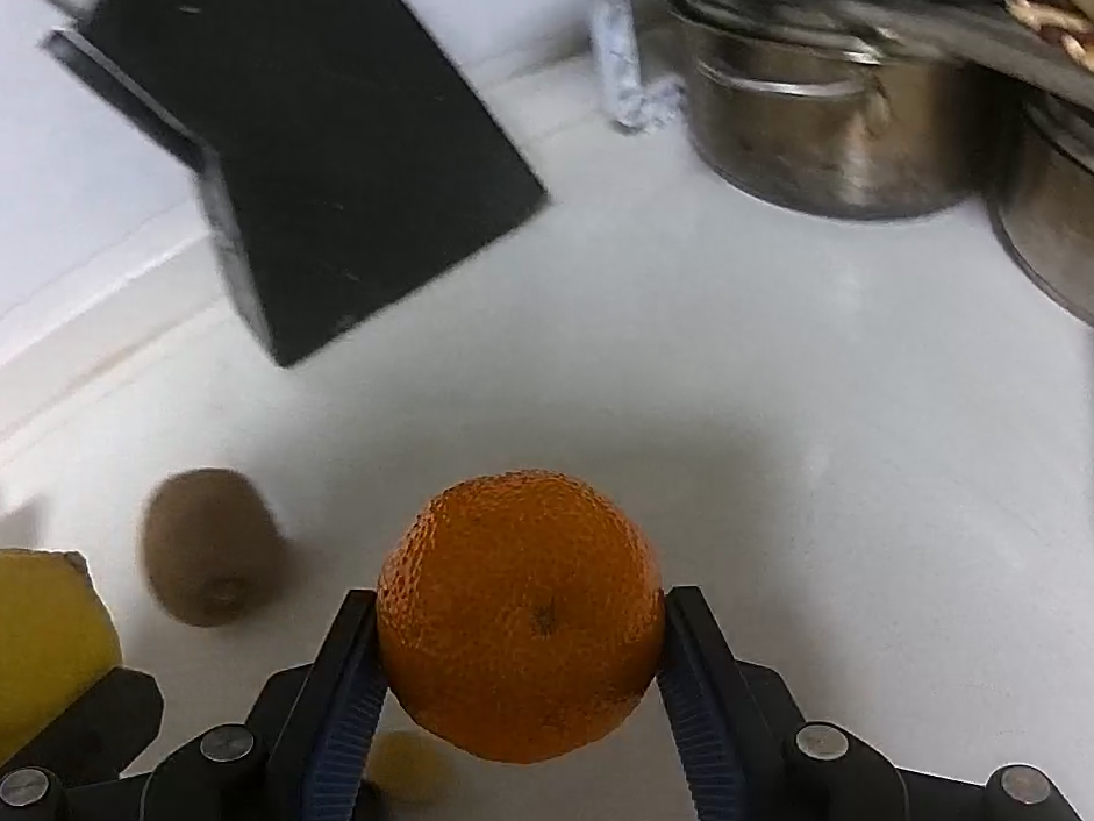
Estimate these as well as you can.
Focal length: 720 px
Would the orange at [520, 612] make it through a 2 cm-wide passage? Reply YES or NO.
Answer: NO
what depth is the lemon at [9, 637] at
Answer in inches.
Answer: approx. 4.3 in
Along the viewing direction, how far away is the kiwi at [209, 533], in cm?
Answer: approx. 22.8 cm
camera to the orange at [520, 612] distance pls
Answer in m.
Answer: approx. 0.098 m
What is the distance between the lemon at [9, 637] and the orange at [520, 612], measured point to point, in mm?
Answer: approx. 102 mm
